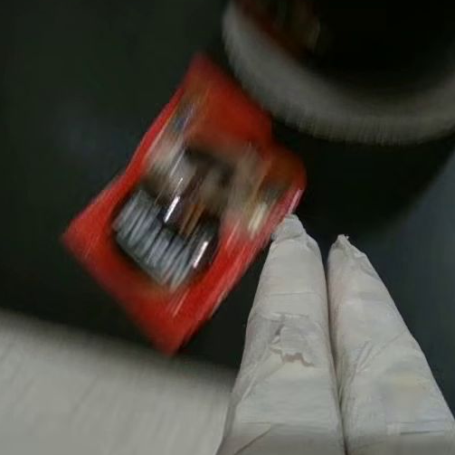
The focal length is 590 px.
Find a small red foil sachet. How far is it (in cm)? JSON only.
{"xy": [167, 236], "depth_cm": 19.6}
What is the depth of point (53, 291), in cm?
21.4
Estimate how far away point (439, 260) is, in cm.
17.6
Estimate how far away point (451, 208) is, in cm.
17.7
